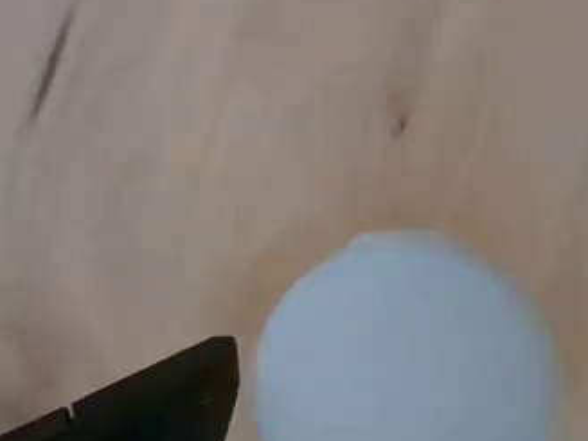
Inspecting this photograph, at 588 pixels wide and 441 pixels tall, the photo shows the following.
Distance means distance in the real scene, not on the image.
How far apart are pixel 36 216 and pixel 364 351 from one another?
0.109 m

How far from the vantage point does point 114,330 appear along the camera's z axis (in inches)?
6.32

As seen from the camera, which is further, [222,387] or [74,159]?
[74,159]

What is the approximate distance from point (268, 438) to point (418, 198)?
0.276ft

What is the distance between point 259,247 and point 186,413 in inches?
2.74

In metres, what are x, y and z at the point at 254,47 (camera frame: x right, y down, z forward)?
(-0.010, -0.045, 0.159)

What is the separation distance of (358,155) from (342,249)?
0.99 inches

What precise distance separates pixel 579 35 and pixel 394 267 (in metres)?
0.105

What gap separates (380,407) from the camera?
88 millimetres

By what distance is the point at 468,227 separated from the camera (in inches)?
6.03

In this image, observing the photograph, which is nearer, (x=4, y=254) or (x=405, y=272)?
(x=405, y=272)

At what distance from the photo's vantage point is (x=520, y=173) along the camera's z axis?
15.2 centimetres

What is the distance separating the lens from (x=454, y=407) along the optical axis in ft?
0.285

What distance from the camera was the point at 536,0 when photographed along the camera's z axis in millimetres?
153

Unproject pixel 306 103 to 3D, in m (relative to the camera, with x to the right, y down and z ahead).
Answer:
(0.004, -0.031, 0.157)

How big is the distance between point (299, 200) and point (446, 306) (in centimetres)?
7.5

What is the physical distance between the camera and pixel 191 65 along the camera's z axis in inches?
6.30

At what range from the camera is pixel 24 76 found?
164 millimetres

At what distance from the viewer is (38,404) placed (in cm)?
16.2

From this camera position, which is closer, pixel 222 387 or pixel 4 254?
pixel 222 387

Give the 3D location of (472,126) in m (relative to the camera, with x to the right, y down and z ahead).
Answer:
(0.048, -0.025, 0.153)
